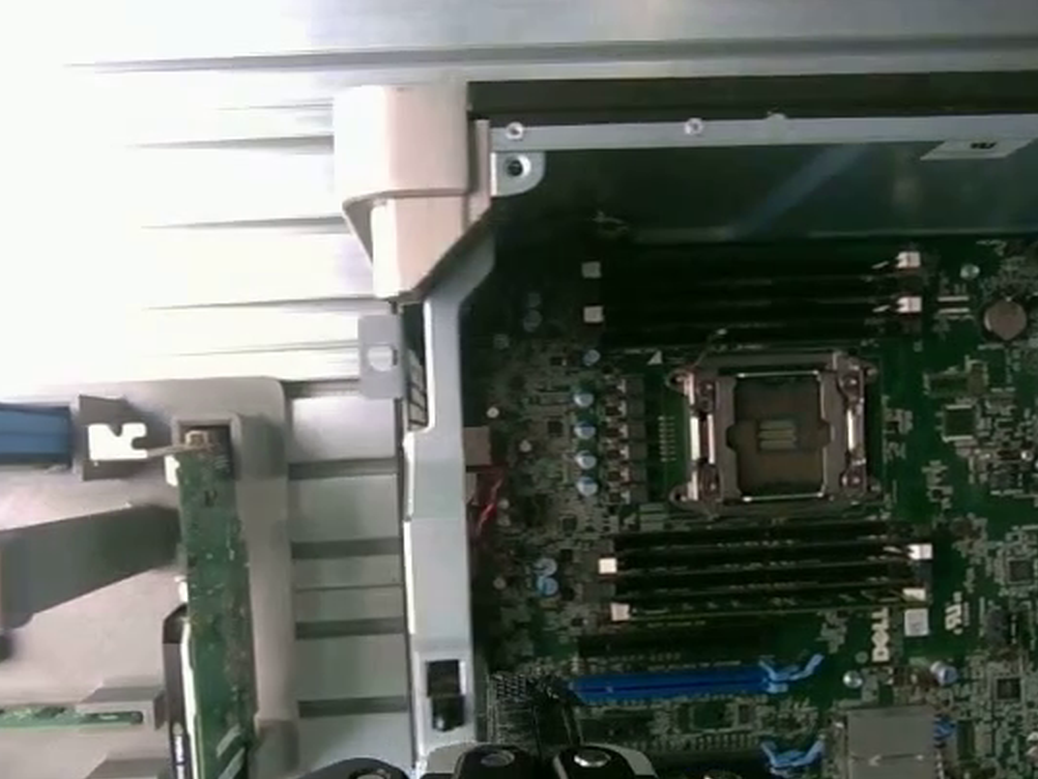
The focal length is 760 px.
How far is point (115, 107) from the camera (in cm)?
37.0
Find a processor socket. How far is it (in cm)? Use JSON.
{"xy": [778, 420], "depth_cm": 36.2}
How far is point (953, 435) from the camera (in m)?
0.367
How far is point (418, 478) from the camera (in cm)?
22.0
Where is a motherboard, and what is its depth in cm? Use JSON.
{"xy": [764, 476], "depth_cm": 36.2}
